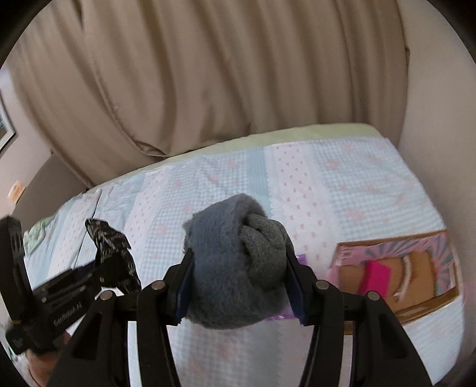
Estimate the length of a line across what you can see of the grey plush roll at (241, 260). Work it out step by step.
Actual size ≈ 4.7 cm
Opposite edges: (194, 263), (286, 258)
Size in the image = √((286 - 194)² + (263 - 258)²) = 92 px
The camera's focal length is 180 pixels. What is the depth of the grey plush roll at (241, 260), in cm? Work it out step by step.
Distance from the camera = focal length × actual size / size in the image = 180 × 4.7 / 92 = 9.2 cm
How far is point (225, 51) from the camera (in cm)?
51.2
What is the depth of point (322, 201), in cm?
45.4
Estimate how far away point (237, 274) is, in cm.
7.9
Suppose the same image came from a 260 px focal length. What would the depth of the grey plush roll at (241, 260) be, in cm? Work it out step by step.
Distance from the camera = focal length × actual size / size in the image = 260 × 4.7 / 92 = 13.3 cm
